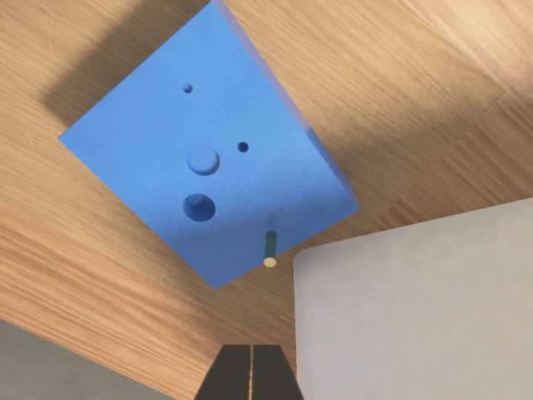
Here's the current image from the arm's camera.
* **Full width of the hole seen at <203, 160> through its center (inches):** 0.9
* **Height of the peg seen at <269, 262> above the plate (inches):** 1.2
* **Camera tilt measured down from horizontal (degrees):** 60
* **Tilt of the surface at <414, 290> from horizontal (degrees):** 90
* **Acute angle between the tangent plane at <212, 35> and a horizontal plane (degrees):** 0
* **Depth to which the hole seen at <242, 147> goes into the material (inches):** 0.3
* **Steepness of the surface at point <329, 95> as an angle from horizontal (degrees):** 0
